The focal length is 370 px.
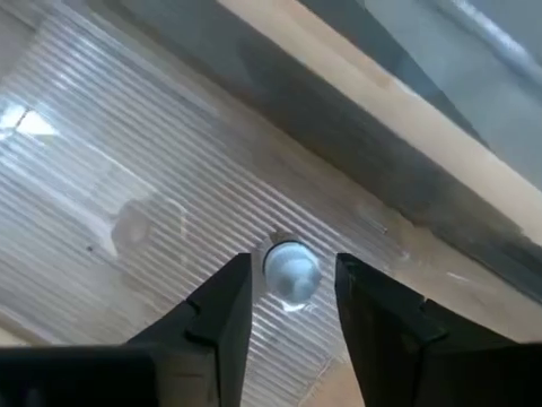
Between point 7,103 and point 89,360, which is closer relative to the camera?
point 89,360

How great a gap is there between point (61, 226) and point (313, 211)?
0.340ft

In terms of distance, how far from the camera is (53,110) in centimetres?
14.2

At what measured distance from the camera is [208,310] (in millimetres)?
69

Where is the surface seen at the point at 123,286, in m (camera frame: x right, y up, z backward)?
(-0.061, -0.034, -0.150)

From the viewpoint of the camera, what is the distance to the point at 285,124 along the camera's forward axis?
5.85 inches

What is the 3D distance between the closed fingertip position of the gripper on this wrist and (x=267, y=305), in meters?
0.05

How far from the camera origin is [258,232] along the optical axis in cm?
15.3

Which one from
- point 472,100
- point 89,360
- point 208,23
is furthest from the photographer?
point 472,100

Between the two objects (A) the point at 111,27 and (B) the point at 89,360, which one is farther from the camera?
(A) the point at 111,27

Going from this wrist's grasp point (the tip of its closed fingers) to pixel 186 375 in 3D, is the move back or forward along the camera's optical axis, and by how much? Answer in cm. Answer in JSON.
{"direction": "back", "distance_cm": 6.6}

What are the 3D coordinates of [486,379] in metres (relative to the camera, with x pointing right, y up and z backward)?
(0.026, -0.021, -0.045)

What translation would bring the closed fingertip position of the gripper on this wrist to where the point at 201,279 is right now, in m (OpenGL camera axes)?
(-0.036, -0.013, -0.043)

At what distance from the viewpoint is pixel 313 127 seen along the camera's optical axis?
0.480 ft

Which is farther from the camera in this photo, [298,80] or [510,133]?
[510,133]

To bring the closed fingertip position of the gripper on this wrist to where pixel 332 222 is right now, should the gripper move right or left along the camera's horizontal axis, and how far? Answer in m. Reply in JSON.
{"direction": "right", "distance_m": 0.019}

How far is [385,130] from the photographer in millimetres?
139

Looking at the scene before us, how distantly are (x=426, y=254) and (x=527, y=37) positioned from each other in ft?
0.34

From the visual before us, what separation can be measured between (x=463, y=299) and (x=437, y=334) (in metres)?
0.12

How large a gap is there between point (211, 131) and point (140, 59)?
1.57 inches

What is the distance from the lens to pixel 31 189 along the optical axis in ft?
0.47

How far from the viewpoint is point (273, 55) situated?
0.14 metres

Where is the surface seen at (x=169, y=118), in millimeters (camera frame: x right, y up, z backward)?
(-41, 34, -146)

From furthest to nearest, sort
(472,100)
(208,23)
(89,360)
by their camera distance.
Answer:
(472,100), (208,23), (89,360)

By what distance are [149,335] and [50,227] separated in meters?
0.11

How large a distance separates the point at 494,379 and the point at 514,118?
15.2 centimetres

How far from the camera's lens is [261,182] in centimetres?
15.1
